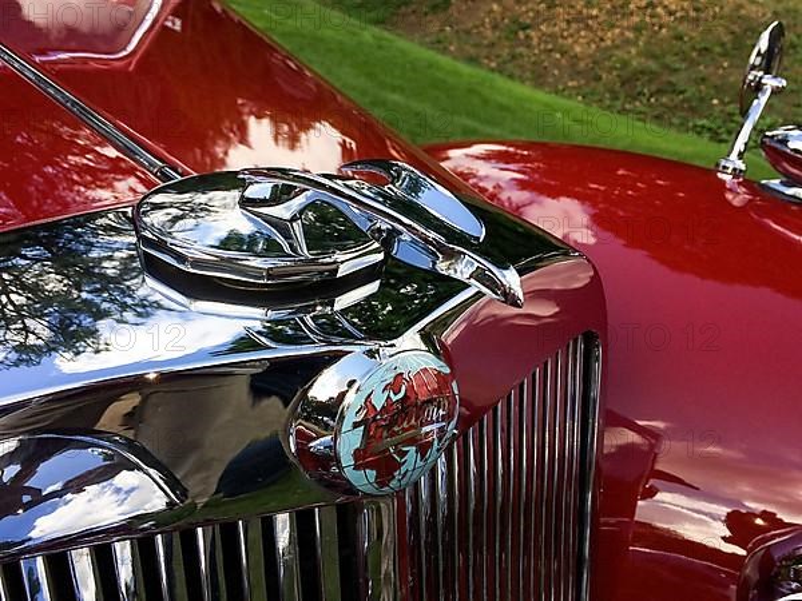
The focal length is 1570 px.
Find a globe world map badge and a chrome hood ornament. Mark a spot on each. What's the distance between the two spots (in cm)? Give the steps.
Globe world map badge: pixel (397, 422), depth ≈ 65.1 cm
Chrome hood ornament: pixel (310, 233), depth ≈ 68.3 cm
Offset in the image plane ≈ 8.9 cm
Depth offset = 68.3 - 65.1 = 3.2 cm
Straight-line distance = sqrt(offset in the image plane^2 + depth offset^2) = sqrt(8.9^2 + 3.2^2) = 9.5 cm
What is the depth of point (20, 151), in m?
0.826
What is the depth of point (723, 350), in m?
0.890
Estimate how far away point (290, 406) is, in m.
0.646
